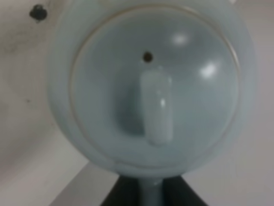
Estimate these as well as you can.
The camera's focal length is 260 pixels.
**Question:** What is the distance between the surface at 8,147 and the surface at 263,167, measured point to point? [inches] Roughly is fine. Say it as you would aloud.
**Answer:** thirteen inches

**Question:** How far does the surface at 263,167 lie from the point of view of this shot? [inches] Roughly is fine. Say it as you would aloud.
**Answer:** fifteen inches

**Question:** what is distance between the surface at 62,193 and the surface at 39,11
[inches] Roughly is fine. Say it as you would aloud.
**Answer:** nine inches

**Question:** Give me the depth of the surface at 3,97. [inches] Roughly is fine. Say it as you would aloud.
**Answer:** seven inches

**Question:** Need depth of the surface at 8,147 from the camera. [inches] Roughly is fine. Say it as you would aloud.
**Answer:** eight inches

